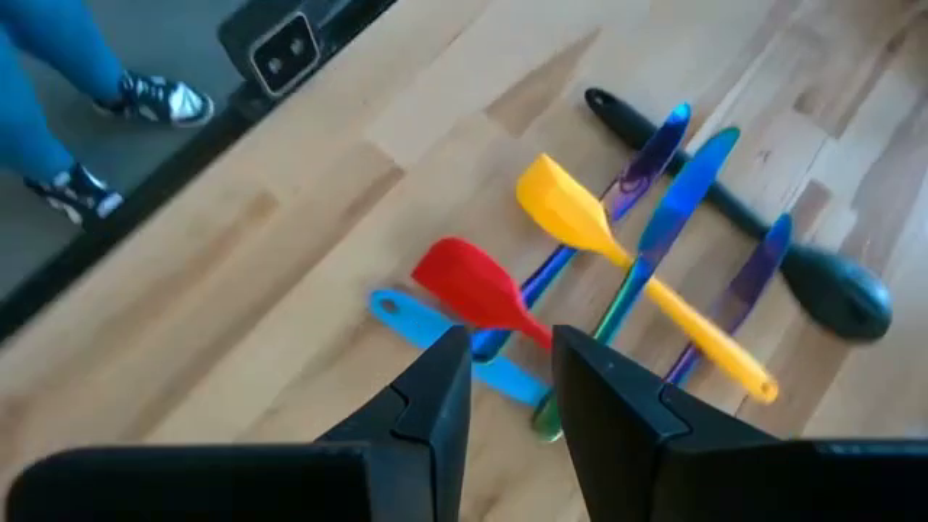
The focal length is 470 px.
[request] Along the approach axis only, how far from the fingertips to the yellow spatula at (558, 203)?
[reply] 188 mm
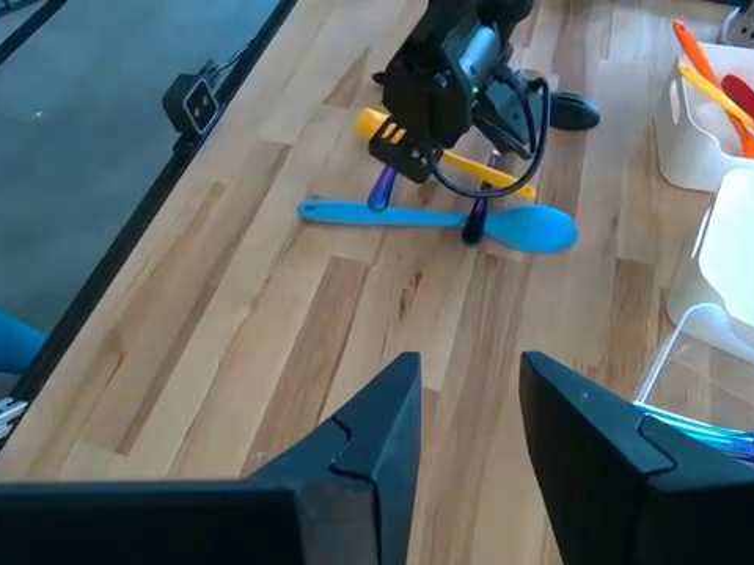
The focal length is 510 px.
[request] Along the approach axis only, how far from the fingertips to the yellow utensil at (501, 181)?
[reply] 417 mm
